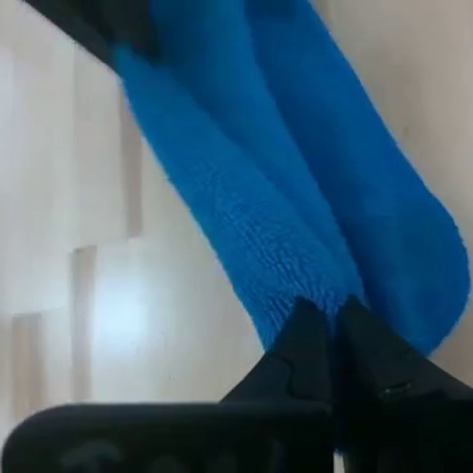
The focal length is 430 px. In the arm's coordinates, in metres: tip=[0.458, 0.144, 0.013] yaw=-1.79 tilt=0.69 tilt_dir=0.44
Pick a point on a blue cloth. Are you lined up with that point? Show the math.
Blue cloth: pixel (326, 225)
Spot straight below the gripper: (356, 311)
Gap right in the image ≈ -0.001 m
Gap up in the image ≈ 0.023 m
Image right, in the arm's axes = (cos(yaw), sin(yaw)) = (cos(-1.79), sin(-1.79)) = (-0.217, -0.976)
Image up, in the arm's axes = (-sin(yaw), cos(yaw)) = (0.976, -0.217)
Move = gap right × image right + gap up × image up = -0.001 × (-0.217, -0.976) + 0.023 × (0.976, -0.217) = (0.023, -0.004) m
New position = tip + move = (0.458, 0.144) + (0.023, -0.004) = (0.481, 0.140) m
Distance to move = √(0.023² + (-0.004)²) = 0.023 m
Lined up (within 0.02 m)? 0.023 ≥ 0.02, so no
